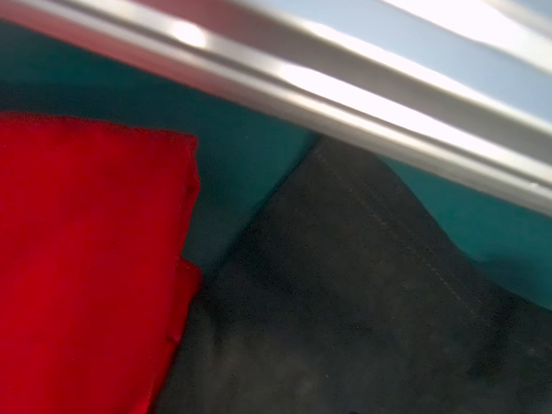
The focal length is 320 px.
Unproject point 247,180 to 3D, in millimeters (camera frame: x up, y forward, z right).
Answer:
(11, 145, -14)

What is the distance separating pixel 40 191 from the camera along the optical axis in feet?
0.305

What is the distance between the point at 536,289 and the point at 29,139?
242 mm

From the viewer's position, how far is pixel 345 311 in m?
0.150

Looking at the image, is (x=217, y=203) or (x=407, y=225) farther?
(x=407, y=225)

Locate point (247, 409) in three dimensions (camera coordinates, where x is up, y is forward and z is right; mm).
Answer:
(-82, 132, -13)

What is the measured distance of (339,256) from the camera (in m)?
0.151

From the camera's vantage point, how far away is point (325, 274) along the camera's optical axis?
0.487 feet

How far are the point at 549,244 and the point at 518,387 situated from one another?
7.5 cm

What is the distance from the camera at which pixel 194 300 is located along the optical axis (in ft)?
0.423

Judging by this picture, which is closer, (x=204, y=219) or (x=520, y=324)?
(x=204, y=219)

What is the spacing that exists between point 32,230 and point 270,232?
0.090 m

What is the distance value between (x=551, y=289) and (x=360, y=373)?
118mm

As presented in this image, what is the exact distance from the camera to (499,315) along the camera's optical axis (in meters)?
0.165

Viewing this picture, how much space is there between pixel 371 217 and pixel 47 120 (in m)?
0.135

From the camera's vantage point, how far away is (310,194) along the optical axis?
149mm

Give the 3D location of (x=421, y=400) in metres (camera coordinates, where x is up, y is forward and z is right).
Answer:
(-0.087, 0.156, 0.068)

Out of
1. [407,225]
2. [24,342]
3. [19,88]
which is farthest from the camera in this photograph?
[407,225]

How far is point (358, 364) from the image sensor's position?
149mm

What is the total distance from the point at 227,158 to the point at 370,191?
0.221 ft

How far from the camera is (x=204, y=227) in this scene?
13.7cm

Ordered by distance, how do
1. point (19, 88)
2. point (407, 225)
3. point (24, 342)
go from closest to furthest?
point (24, 342) < point (19, 88) < point (407, 225)

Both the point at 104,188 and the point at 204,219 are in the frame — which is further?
the point at 204,219
